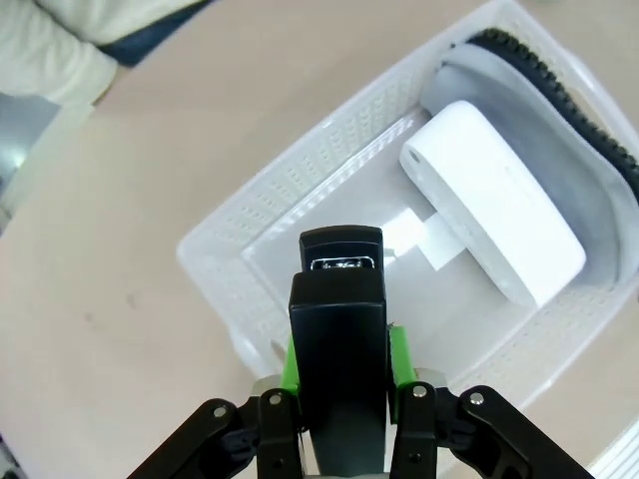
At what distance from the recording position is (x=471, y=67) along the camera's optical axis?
18.5 cm

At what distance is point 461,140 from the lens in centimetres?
19.4

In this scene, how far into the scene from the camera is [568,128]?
16.3 centimetres

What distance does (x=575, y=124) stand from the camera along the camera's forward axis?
162 mm

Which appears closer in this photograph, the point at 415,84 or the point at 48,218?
the point at 415,84

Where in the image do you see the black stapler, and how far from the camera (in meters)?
(337, 328), 0.109 meters

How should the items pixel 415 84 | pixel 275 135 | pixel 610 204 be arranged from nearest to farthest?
pixel 610 204 < pixel 415 84 < pixel 275 135

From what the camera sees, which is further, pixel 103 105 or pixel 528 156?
pixel 103 105

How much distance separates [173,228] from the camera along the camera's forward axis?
0.943 feet

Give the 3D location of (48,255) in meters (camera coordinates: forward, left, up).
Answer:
(0.299, 0.291, 0.003)

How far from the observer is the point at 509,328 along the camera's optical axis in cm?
26.1

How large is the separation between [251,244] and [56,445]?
34.8cm

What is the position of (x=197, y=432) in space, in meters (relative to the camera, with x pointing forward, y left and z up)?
(0.090, 0.037, -0.050)

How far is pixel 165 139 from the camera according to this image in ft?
0.950

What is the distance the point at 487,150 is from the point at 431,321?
5.37 inches

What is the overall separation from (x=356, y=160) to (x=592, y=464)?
37.9 centimetres

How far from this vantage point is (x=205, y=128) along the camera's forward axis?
28.7cm

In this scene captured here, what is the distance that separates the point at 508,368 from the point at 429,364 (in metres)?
0.067
